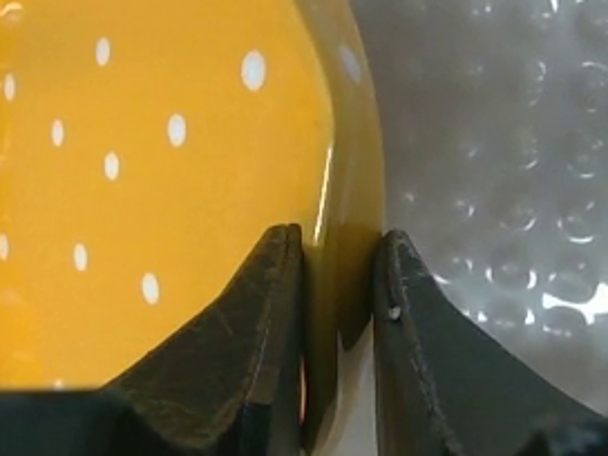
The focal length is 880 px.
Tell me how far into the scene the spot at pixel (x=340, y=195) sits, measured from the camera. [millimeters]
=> About 133 mm from the camera.
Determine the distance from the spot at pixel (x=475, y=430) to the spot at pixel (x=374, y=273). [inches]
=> The distance is about 2.6 in.
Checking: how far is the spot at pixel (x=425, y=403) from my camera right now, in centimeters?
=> Approximately 8.0 cm.
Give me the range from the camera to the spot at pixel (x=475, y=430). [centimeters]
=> It's roughly 7.1 cm from the lens.
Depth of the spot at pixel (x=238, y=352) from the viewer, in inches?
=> About 3.7 in.
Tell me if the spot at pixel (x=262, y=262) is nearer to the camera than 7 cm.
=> No
